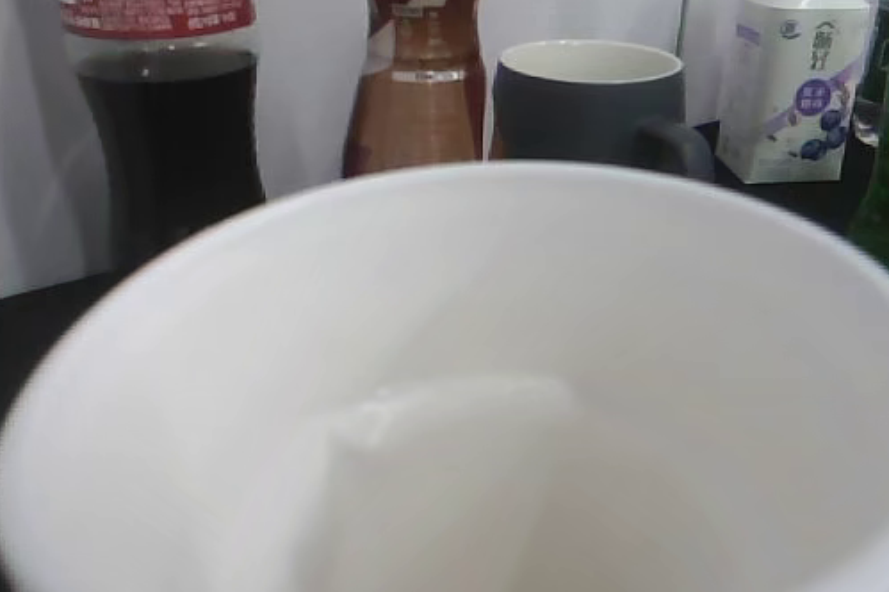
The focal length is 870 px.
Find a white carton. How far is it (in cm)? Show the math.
Pixel: (788, 66)
Opposite edges: (731, 50), (859, 75)
Apparent size = √((859 − 731)² + (75 − 50)²) = 130 px
Actual size ≈ 6.2 cm
Depth = focal length × actual size ÷ apparent size = 870 × 6.2 ÷ 130 = 41.5 cm
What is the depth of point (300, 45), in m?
0.369
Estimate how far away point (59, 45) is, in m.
0.314
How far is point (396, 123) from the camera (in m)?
0.262
